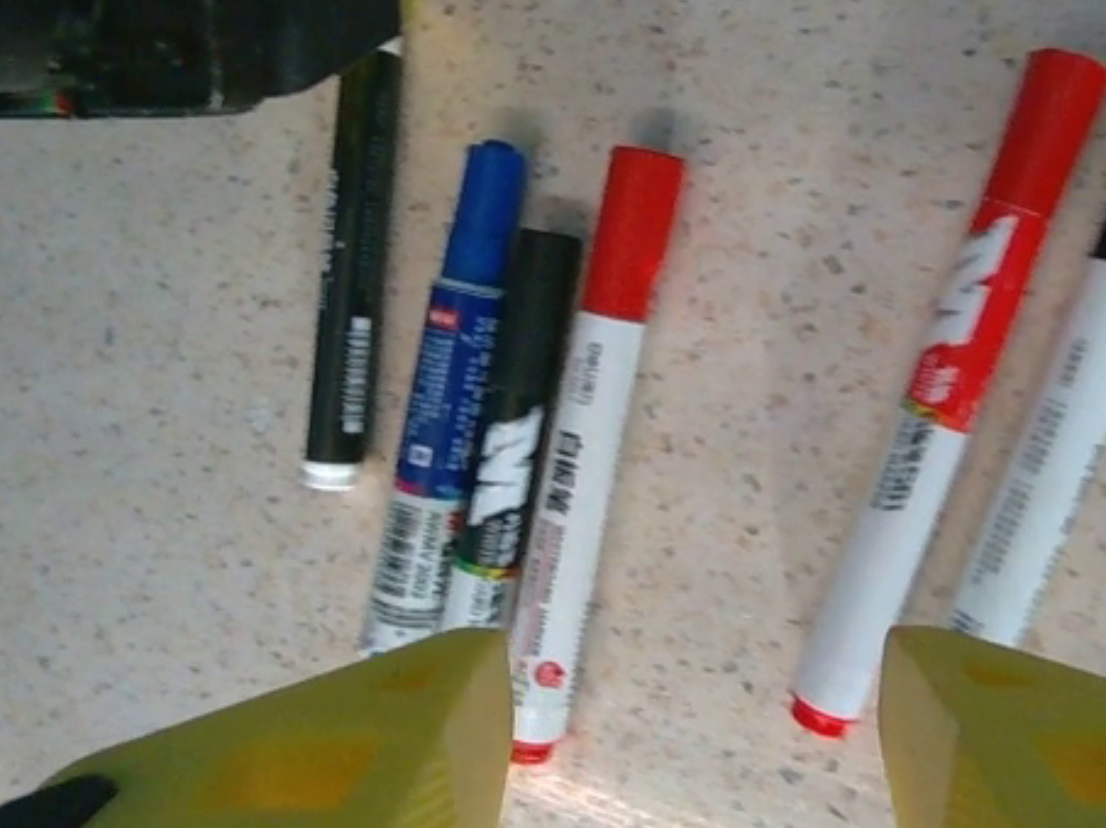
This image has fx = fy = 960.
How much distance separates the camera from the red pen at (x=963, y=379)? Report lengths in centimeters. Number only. 18.6
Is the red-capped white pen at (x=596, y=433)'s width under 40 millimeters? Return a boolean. True
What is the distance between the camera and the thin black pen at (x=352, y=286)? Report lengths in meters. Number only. 0.241
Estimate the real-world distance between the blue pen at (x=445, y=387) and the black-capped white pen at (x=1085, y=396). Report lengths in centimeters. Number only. 13.9
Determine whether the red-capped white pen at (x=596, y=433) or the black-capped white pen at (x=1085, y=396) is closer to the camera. black-capped white pen
